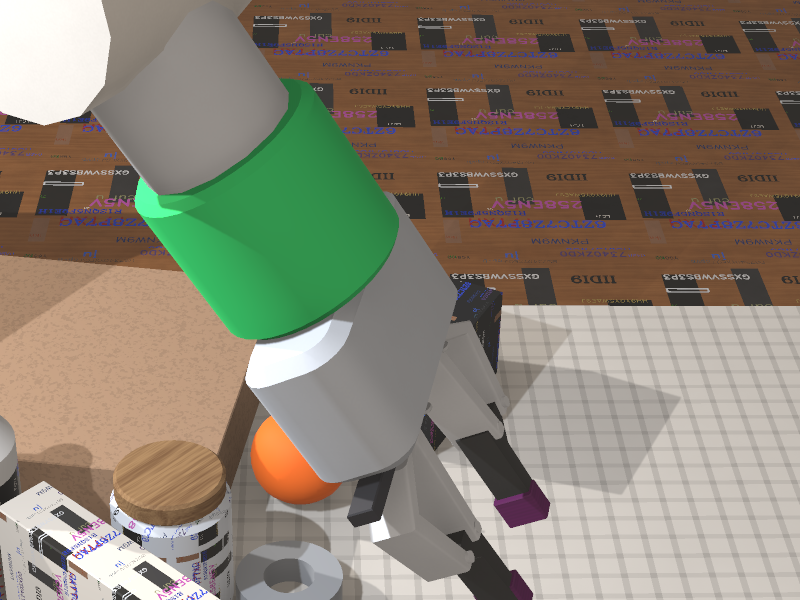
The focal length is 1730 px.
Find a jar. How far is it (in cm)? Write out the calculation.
Pixel: (178, 510)
Edge pixels: (111, 522), (231, 519)
Size in the image = √((231 - 111)² + (522 - 519)²) = 120 px
Physical size ≈ 7.0 cm
Distance = focal length · physical size / size in the image = 1730 · 7.0 / 120 = 100.9 cm
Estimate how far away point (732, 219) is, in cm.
279.7
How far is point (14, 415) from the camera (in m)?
1.137
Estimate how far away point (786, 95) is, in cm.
319.6
